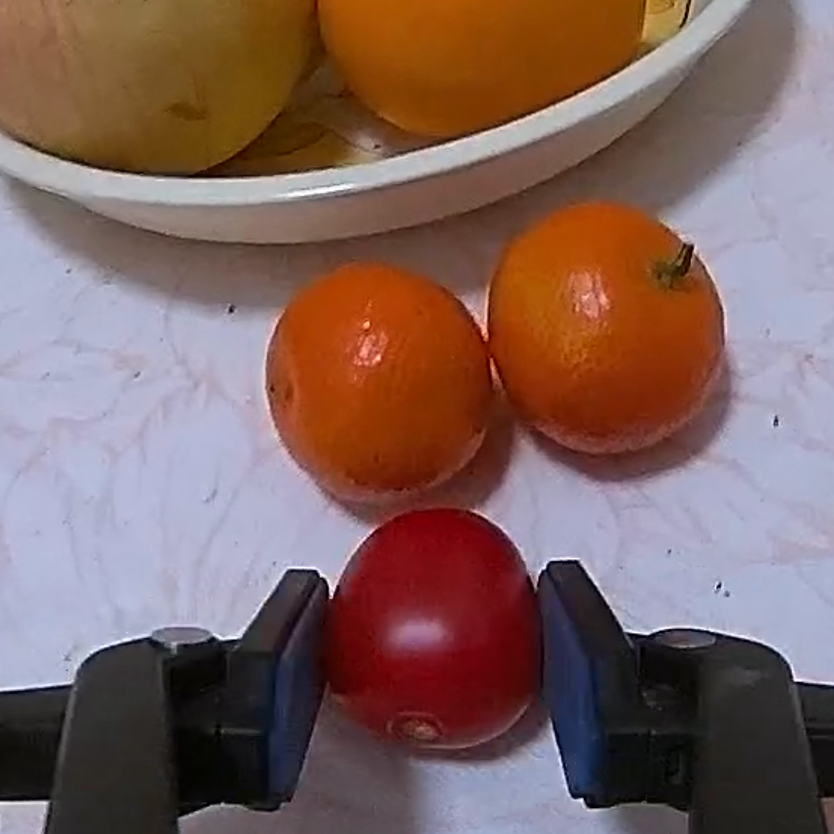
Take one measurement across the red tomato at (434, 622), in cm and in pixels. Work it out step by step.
Actual size ≈ 3.3 cm
Opposite edges: (434, 507), (434, 751)
Size in the image = 751 - 507 = 244 px
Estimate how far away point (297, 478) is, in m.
0.184
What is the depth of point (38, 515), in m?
0.185
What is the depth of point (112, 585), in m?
0.175
